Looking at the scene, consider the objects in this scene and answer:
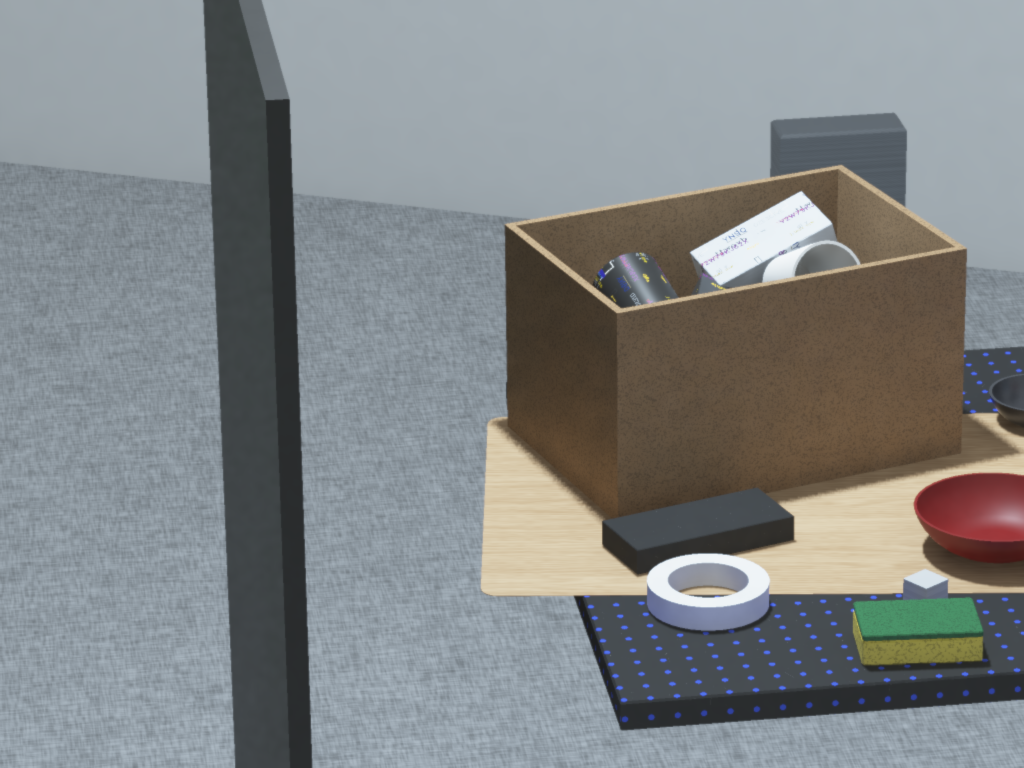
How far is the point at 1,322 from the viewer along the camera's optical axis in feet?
23.71

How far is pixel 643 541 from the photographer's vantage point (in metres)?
4.26

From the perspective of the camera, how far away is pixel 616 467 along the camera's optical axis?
170.86 inches

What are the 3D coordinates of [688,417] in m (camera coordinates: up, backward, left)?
(-0.032, -4.351, -0.170)

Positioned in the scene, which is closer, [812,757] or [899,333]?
[899,333]

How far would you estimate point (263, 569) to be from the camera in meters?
4.16

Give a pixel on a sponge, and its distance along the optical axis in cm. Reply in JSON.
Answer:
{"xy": [917, 631], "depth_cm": 406.9}

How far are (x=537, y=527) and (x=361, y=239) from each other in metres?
3.22

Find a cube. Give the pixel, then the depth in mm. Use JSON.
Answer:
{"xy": [925, 586], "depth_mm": 4159}

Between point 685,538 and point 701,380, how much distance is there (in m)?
0.17

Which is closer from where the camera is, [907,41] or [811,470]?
[811,470]

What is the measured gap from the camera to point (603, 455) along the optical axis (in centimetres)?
436.4

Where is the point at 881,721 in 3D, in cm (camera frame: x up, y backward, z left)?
(-44.4, -592.4, -48.6)

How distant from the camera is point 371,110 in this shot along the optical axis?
7.64m

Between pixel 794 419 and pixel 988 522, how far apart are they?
0.713 feet

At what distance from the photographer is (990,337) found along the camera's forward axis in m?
7.12

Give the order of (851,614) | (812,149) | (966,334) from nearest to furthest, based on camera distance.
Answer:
(851,614)
(812,149)
(966,334)

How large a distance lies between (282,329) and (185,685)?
2283 millimetres

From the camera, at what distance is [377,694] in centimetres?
601.3
